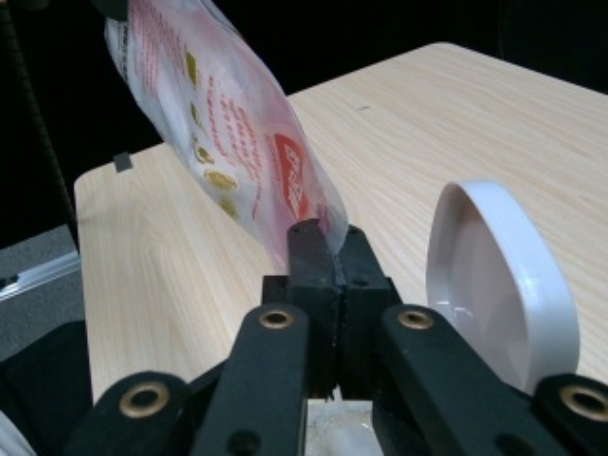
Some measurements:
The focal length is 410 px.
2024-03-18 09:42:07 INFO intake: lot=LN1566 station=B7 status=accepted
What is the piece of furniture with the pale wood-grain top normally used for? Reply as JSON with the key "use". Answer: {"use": "holding things on a flat surface to work or eat at"}
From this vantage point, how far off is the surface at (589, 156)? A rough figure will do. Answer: around 41 cm
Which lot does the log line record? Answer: LN1566
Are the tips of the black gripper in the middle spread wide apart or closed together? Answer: Closed together
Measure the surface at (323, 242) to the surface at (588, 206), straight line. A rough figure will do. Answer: around 35 cm
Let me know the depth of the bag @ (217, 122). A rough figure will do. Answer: around 16 cm
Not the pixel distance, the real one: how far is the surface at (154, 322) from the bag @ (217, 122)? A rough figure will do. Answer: around 23 cm
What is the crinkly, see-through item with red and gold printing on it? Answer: It is a printed plastic bag.
